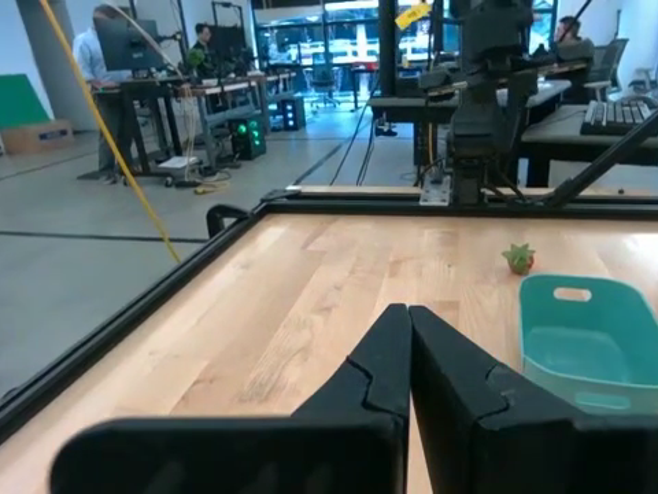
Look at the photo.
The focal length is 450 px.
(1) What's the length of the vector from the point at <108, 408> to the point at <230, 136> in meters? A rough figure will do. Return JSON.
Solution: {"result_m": 4.9}
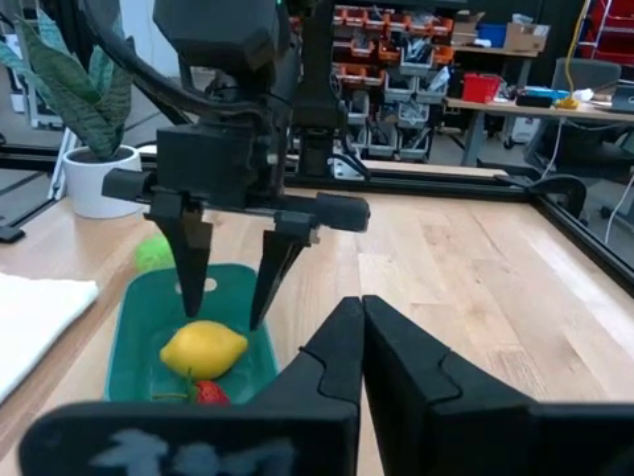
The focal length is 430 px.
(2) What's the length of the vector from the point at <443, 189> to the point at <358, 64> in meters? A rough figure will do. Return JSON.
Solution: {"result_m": 1.8}
